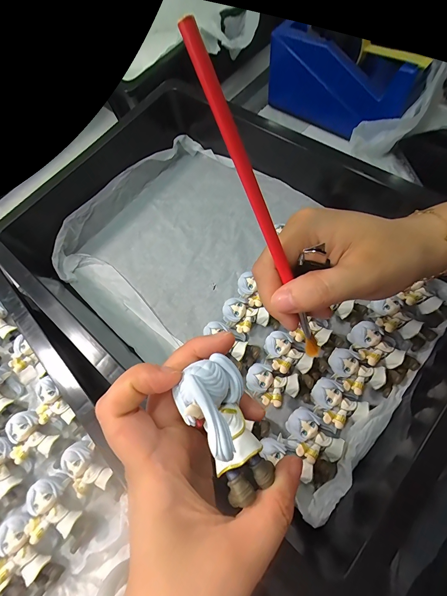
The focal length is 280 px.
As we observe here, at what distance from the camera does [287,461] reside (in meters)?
0.13

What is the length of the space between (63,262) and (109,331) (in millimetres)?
116

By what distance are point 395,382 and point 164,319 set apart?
0.25 m

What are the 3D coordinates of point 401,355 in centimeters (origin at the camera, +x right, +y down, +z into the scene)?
(16.7, 5.4, 26.5)

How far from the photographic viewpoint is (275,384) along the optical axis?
0.27 m

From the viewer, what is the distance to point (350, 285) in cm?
13.3

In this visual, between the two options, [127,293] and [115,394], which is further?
[127,293]

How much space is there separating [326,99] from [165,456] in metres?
0.45

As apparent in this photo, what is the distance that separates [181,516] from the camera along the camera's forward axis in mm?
112

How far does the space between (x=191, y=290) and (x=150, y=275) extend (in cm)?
5.9

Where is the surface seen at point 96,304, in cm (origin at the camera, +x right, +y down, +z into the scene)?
(-15.7, 0.8, 34.8)

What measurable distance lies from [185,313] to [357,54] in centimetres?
36.9

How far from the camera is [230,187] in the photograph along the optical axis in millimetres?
387

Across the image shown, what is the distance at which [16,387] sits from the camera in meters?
0.30

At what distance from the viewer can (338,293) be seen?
13.3 cm

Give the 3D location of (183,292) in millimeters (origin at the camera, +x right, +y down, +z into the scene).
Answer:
(-49, -7, 344)

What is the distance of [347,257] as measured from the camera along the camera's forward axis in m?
0.14

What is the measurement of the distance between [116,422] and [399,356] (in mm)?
256

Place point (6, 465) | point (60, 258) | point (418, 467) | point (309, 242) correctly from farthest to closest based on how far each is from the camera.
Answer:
point (60, 258) → point (6, 465) → point (418, 467) → point (309, 242)

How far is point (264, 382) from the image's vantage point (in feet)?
0.89

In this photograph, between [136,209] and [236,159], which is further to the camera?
[136,209]

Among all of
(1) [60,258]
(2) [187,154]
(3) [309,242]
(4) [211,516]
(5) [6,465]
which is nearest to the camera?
(4) [211,516]

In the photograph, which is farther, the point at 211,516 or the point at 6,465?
the point at 6,465
